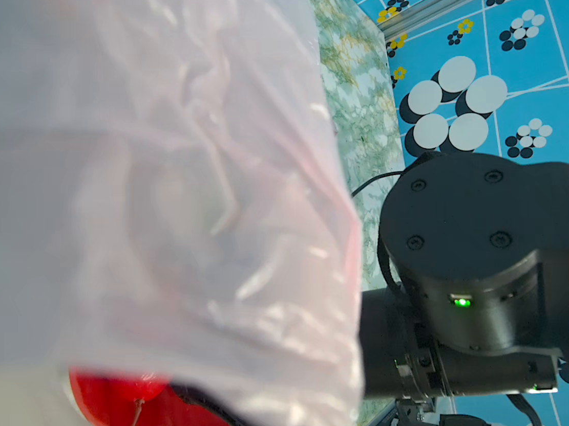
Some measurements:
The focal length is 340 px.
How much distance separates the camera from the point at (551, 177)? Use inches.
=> I'd estimate 4.9 inches.
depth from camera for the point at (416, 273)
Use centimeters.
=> I'd estimate 12.6 centimeters.
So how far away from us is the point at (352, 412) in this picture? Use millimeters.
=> Depth: 96 millimeters.
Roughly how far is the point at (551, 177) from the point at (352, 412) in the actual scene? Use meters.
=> It comes to 0.102 meters.
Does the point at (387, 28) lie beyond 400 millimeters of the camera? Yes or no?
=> yes
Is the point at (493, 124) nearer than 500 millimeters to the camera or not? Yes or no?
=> no
